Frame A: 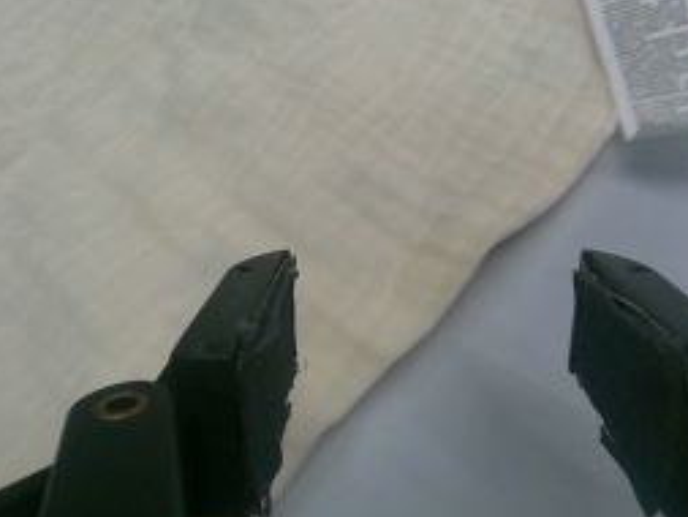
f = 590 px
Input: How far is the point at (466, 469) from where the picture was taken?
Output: 124 mm
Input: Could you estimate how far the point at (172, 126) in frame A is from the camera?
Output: 188 mm
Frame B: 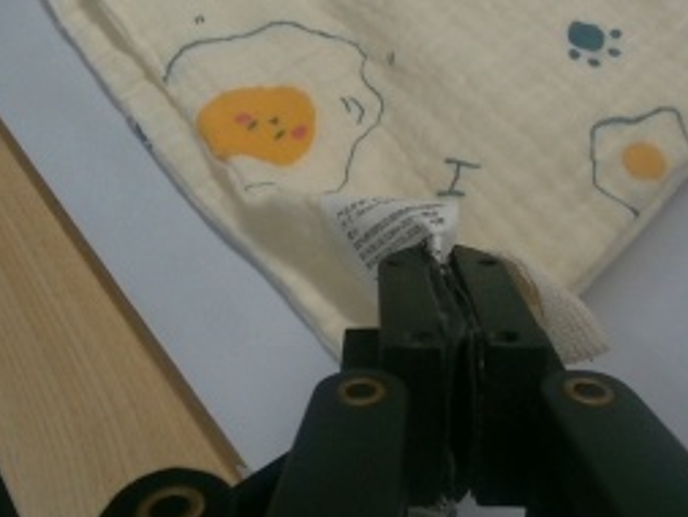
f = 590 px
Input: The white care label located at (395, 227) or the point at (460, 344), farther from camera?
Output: the white care label located at (395, 227)
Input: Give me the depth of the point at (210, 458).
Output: 150 mm
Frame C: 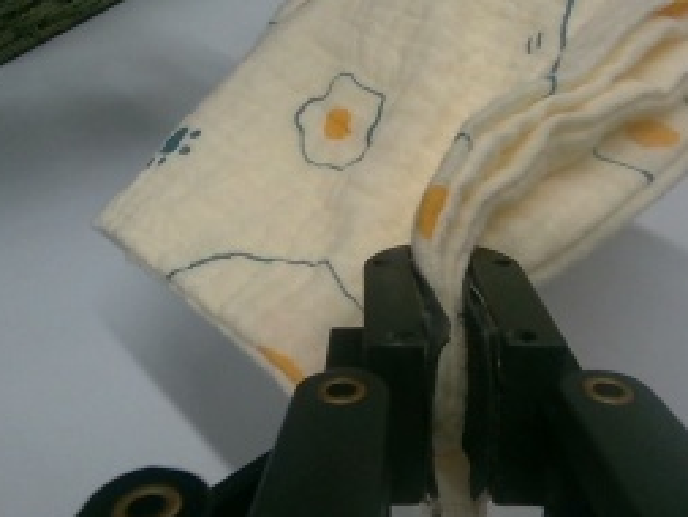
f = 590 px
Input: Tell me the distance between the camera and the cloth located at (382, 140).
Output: 144 mm
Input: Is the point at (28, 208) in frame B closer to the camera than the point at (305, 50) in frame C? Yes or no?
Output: no
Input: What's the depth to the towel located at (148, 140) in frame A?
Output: 187 mm
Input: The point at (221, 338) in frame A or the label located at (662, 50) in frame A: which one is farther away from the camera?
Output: the label located at (662, 50) in frame A
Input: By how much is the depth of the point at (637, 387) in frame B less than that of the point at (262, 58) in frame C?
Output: 42 mm
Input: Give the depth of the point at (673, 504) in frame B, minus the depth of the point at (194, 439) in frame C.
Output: -136 mm
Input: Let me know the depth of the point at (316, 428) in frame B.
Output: 66 mm
